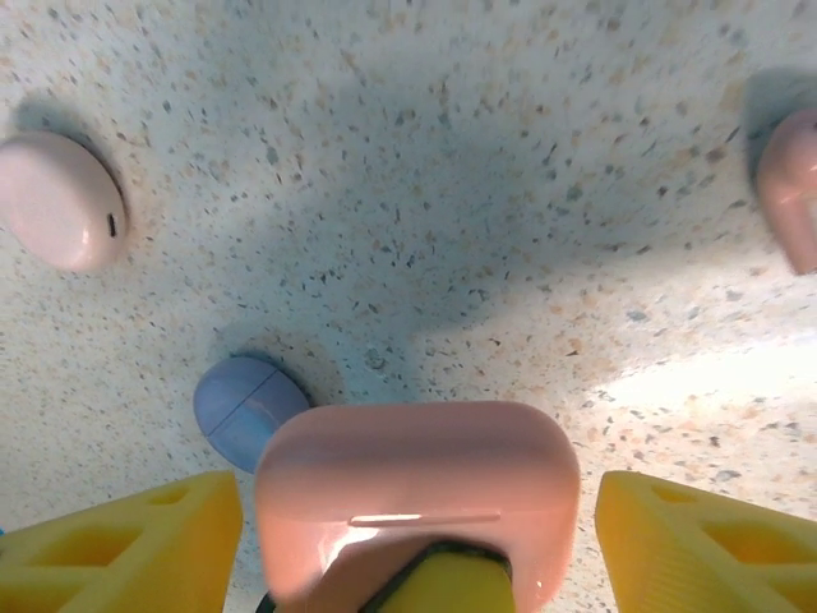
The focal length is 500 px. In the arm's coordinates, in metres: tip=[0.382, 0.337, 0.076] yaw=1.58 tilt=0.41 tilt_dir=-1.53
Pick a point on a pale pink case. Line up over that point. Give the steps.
Pale pink case: at (361, 485)
Going straight down, the gripper lands at: (417, 497)
Error right in the picture ≈ -0.005 m
Error up in the picture ≈ 0.010 m
Picture right, in the arm's axes = (cos(yaw), sin(yaw)) = (cos(1.58), sin(1.58)) = (-0.009, 1.000)
Picture up, in the arm's axes = (-sin(yaw), cos(yaw)) = (-1.000, -0.009)
Move = error right · picture right + error up · picture up = -0.005 · (-0.009, 1.000) + 0.010 · (-1.000, -0.009) = (-0.010, -0.005) m
Target = tip + move = (0.382, 0.337) + (-0.010, -0.005) = (0.372, 0.332) m
Length of the move = √((-0.010)² + (-0.005)²) = 0.011 m
Lined up before the move (within 0.02 m)? 0.011 < 0.02, so yes
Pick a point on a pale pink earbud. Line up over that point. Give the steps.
Pale pink earbud: at (787, 173)
Going straight down, the gripper lands at: (417, 497)
Error right in the picture ≈ 0.053 m
Error up in the picture ≈ 0.054 m
Picture right, in the arm's axes = (cos(yaw), sin(yaw)) = (cos(1.58), sin(1.58)) = (-0.009, 1.000)
Picture up, in the arm's axes = (-sin(yaw), cos(yaw)) = (-1.000, -0.009)
Move = error right · picture right + error up · picture up = 0.053 · (-0.009, 1.000) + 0.054 · (-1.000, -0.009) = (-0.054, 0.053) m
Target = tip + move = (0.382, 0.337) + (-0.054, 0.053) = (0.328, 0.390) m
Length of the move = √((-0.054)² + 0.053²) = 0.076 m
Lined up before the move (within 0.02 m)? 0.076 ≥ 0.02, so no
